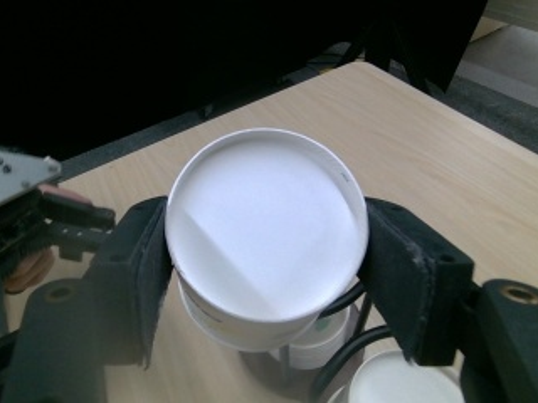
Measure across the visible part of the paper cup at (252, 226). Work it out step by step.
True size ≈ 4.7 cm
Endpoints: (188, 162), (328, 302)
Size in the image = √((328 - 188)² + (302 - 162)²) = 198 px
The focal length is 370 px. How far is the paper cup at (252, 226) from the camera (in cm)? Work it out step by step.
Depth = focal length · true size / size in the image = 370 · 4.7 / 198 = 8.8 cm
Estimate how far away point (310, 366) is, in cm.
27.9
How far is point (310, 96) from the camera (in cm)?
55.2
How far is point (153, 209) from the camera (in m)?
0.09
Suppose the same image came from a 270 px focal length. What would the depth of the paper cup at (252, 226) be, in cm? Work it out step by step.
Depth = focal length · true size / size in the image = 270 · 4.7 / 198 = 6.4 cm
